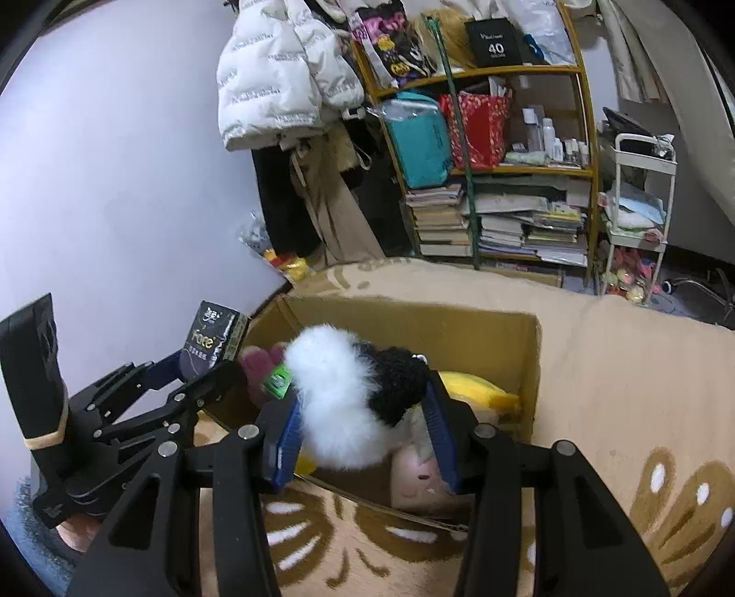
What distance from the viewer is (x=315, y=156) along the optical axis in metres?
0.893

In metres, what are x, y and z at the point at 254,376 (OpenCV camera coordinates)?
(-0.098, 0.063, 0.231)

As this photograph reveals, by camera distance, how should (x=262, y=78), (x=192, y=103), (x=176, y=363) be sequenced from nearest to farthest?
1. (x=176, y=363)
2. (x=262, y=78)
3. (x=192, y=103)

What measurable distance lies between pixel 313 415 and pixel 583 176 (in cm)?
98.6

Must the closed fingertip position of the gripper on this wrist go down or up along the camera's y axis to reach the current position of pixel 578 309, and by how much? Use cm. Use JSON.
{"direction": "up", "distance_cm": 3.1}

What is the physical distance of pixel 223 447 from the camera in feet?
0.214

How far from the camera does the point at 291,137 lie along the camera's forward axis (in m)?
0.769

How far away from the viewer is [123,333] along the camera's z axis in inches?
31.41

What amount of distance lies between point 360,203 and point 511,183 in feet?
1.871

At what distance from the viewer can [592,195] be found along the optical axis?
62.4cm

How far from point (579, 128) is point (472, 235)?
1.995 feet

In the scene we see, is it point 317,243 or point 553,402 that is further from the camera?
point 317,243

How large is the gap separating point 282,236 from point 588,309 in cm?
98.4

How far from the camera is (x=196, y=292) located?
102.0 cm

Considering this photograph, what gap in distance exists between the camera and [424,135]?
742 millimetres

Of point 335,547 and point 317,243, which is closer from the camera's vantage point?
point 335,547

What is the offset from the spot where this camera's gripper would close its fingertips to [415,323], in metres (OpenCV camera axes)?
(0.039, -0.022, 0.098)

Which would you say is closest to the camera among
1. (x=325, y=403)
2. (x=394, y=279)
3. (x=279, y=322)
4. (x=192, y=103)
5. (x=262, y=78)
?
(x=325, y=403)

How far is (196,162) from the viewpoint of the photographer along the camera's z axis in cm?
88.2

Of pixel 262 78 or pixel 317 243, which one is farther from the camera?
pixel 317 243

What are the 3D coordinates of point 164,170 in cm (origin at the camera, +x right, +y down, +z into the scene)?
(-77.7, -52.0, 79.6)

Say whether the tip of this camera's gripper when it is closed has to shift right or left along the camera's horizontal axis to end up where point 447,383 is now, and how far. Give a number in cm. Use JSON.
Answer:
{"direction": "right", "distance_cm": 5.1}

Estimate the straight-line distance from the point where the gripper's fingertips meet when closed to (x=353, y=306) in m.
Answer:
0.123

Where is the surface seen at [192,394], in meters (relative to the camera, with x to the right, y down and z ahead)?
(-0.102, 0.052, 0.138)

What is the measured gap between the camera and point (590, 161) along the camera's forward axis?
0.569m

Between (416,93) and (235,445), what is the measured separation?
971mm

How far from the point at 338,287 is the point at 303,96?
0.542 m
